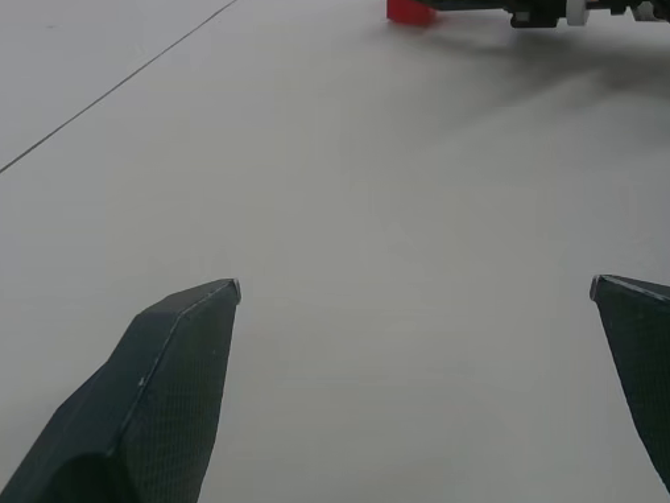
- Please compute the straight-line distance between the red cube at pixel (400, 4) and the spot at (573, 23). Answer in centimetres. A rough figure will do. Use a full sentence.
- The direct distance between the red cube at pixel (400, 4) and the spot at (573, 23) works out to 11 centimetres.
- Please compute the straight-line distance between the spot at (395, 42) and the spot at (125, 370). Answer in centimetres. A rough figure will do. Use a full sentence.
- The direct distance between the spot at (395, 42) and the spot at (125, 370) works out to 31 centimetres.
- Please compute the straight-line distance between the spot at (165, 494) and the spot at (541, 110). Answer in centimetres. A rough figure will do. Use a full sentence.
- The direct distance between the spot at (165, 494) and the spot at (541, 110) works out to 26 centimetres.
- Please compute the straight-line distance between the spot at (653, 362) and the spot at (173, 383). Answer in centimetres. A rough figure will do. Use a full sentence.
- The direct distance between the spot at (653, 362) and the spot at (173, 383) works out to 7 centimetres.
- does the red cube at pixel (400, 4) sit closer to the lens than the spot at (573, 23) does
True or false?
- False.
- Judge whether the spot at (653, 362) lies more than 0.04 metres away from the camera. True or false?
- True.
